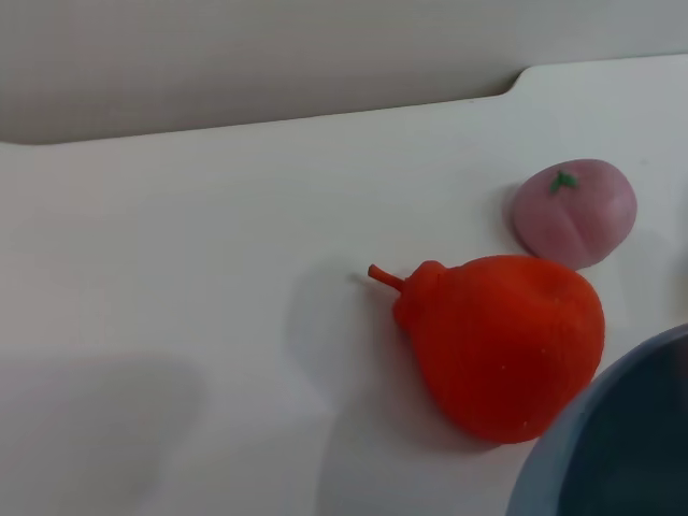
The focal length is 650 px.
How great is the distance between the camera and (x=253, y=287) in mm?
296

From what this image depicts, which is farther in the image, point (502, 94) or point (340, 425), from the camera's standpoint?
point (502, 94)

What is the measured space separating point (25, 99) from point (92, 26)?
48 millimetres

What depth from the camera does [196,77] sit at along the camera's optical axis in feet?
1.097

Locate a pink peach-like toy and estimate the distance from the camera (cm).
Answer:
(573, 211), 35.5 cm

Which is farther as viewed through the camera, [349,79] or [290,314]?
[349,79]

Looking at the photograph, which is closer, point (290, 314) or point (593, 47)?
point (290, 314)

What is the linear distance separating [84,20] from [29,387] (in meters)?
0.152

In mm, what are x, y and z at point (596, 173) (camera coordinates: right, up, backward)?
(143, 48, -363)

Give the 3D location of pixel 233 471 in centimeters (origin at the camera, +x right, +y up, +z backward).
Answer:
(-3.9, -7.9, -24.7)

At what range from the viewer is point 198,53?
1.055 feet

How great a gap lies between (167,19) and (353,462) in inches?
8.25

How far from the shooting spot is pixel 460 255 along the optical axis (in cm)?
35.5

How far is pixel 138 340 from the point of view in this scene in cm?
26.3

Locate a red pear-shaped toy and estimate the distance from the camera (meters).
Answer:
(500, 344), 0.258 meters

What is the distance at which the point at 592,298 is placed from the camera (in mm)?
277

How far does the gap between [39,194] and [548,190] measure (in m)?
0.260

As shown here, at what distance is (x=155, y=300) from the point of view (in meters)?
0.275

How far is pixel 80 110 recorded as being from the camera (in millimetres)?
318
